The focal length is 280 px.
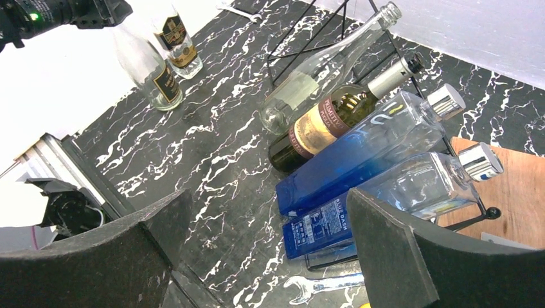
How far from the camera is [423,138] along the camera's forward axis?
30.9 cm

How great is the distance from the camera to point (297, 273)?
1.545 ft

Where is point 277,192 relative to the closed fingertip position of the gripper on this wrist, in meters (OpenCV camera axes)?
(0.011, 0.044, 0.348)

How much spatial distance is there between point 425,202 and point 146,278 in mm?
270

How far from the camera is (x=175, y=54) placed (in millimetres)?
650

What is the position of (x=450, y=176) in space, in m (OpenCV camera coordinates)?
(0.171, 0.019, 0.266)

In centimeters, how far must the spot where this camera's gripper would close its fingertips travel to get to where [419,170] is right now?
20.3

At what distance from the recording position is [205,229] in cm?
53.2

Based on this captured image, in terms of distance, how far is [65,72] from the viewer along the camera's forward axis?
667mm

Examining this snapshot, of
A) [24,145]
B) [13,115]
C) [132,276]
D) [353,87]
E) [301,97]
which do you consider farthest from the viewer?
[24,145]

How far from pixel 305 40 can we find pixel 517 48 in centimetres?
44.5

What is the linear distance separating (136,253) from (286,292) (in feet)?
1.391

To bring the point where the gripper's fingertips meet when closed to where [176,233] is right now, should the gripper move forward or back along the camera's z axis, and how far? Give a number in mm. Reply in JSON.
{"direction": "back", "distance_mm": 25}

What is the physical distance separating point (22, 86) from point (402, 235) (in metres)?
0.825

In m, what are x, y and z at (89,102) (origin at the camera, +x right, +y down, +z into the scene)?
(-0.497, -0.146, 0.748)

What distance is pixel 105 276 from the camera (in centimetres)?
7.2

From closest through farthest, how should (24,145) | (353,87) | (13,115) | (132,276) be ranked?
(132,276) → (353,87) → (13,115) → (24,145)

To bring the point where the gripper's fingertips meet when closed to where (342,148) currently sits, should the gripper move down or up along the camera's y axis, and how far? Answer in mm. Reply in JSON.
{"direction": "up", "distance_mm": 31}

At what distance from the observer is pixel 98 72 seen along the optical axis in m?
0.723

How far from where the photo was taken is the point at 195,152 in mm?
617

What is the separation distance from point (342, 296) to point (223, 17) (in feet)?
2.574

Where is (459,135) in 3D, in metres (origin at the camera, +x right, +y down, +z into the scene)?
(0.362, -0.041, 0.537)

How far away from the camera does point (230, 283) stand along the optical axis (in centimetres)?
48.0

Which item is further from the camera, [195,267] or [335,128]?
[195,267]

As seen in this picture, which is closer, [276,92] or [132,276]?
[132,276]

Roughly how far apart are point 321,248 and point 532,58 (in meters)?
0.562
